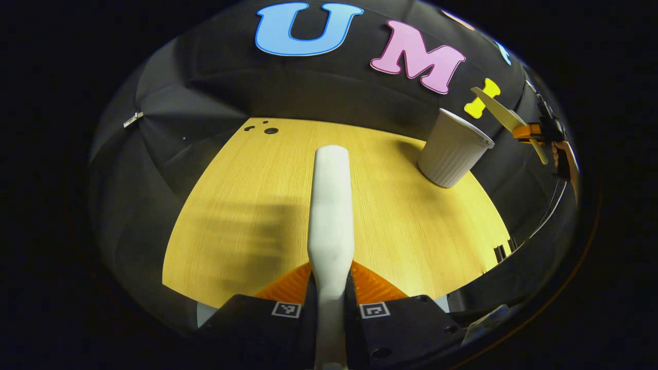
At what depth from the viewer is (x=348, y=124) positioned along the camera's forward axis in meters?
0.703

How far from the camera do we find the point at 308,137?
59.2cm

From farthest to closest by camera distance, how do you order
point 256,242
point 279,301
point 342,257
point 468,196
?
1. point 468,196
2. point 256,242
3. point 342,257
4. point 279,301

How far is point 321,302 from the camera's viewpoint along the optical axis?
8.8cm

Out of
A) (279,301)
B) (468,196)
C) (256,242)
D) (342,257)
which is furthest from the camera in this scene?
(468,196)

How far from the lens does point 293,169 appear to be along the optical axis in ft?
1.467

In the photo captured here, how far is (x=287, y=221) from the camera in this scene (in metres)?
0.324

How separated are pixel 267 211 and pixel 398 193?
0.344 metres

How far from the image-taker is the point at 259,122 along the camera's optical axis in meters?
0.657

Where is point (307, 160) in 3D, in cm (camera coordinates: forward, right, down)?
(48.4, -6.3, -9.4)

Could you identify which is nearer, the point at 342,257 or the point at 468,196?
the point at 342,257

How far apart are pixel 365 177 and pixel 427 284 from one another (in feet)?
1.187

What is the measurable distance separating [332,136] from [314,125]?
136 millimetres

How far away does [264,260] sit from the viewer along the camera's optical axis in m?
0.254

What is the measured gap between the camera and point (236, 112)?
0.600 metres

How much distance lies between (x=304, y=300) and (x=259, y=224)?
0.262 m

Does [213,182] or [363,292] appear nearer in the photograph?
[363,292]

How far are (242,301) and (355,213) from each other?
1.069ft

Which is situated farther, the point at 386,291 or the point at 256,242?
the point at 256,242

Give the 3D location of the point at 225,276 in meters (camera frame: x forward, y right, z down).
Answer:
(0.212, -0.186, 0.180)

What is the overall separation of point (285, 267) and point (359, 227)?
177 millimetres

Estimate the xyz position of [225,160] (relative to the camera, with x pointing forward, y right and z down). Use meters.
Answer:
(0.440, -0.324, -0.100)

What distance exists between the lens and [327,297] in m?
0.090
